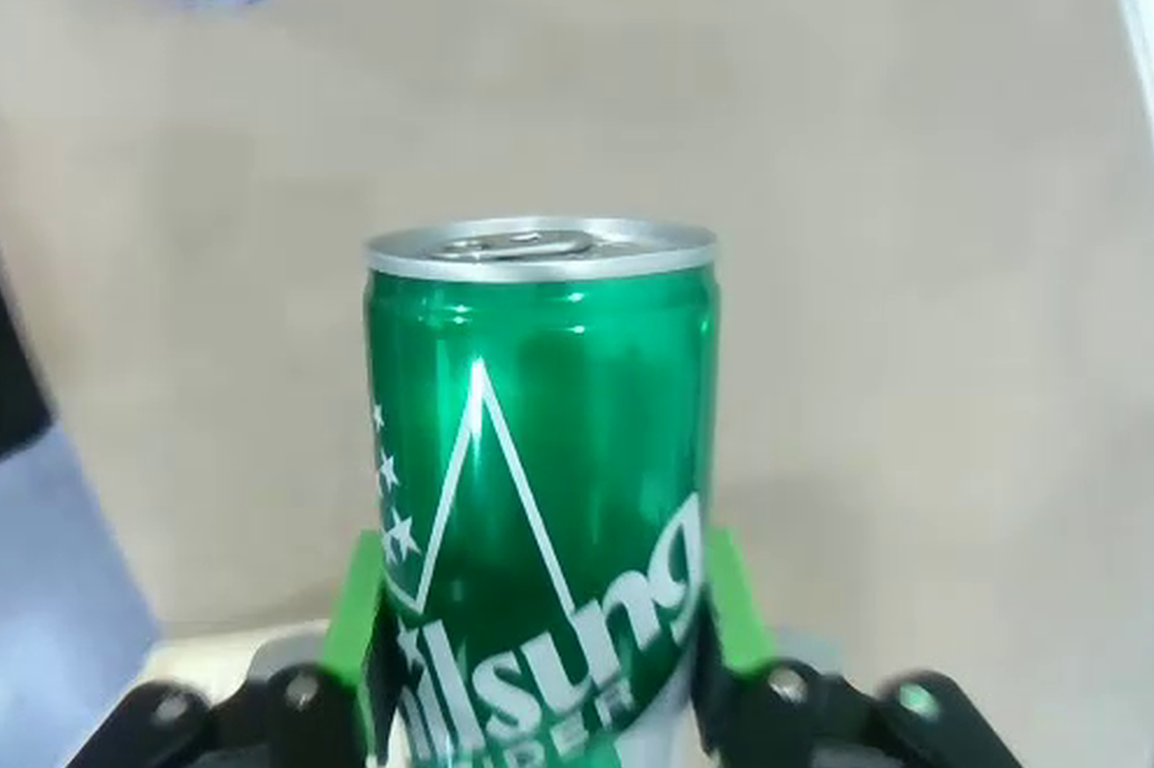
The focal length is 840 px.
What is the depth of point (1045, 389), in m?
0.346
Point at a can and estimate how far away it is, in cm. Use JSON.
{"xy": [543, 345], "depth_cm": 9.8}
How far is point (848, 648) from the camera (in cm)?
39.6
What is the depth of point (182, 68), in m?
0.380
